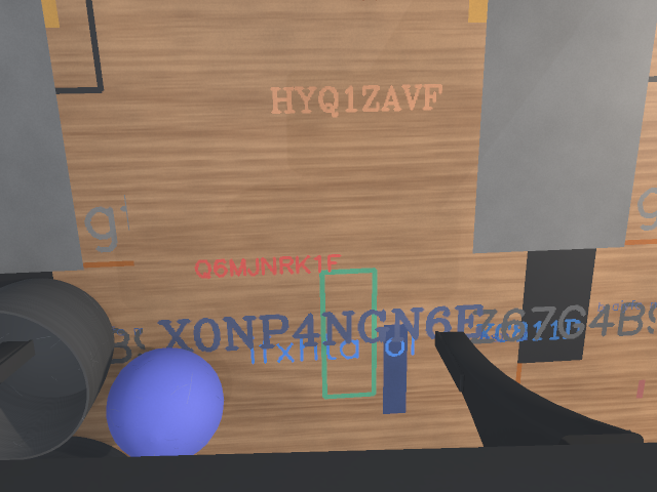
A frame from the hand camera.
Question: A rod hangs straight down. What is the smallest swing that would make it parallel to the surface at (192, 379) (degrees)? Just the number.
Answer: 24

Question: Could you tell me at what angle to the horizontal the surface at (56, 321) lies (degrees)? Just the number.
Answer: 90

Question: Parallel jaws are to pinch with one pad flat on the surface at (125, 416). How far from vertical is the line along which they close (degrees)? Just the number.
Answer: 35

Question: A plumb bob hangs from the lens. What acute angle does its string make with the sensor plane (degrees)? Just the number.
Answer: 73

